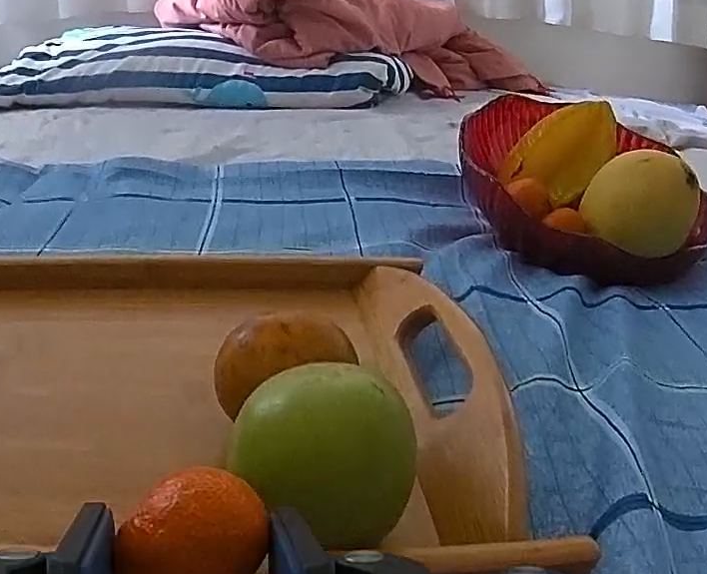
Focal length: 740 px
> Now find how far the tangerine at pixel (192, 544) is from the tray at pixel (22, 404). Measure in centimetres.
20.0 centimetres.
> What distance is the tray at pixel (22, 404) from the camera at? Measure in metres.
0.290 metres.
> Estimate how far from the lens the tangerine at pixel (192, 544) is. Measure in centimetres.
12.5 centimetres.
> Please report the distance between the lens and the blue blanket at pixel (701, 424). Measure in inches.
13.0 inches.
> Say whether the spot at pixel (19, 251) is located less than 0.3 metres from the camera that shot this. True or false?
False.
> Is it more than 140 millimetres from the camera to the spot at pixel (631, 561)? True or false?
True.
